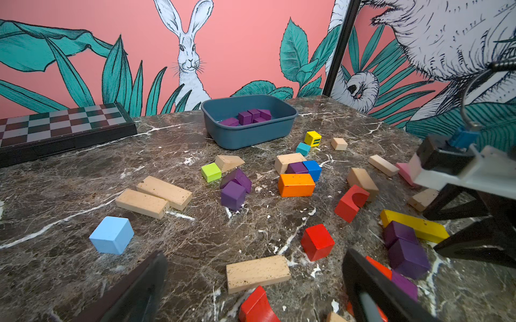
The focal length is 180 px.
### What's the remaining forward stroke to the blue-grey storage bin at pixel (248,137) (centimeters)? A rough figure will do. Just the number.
34

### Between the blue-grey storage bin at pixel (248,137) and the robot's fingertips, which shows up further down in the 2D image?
the robot's fingertips

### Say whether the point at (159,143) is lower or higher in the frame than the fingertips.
higher

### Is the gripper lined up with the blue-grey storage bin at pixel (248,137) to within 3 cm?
no

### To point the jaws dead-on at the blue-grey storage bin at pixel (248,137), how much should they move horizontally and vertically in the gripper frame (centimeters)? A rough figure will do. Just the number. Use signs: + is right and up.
[-1, -7]

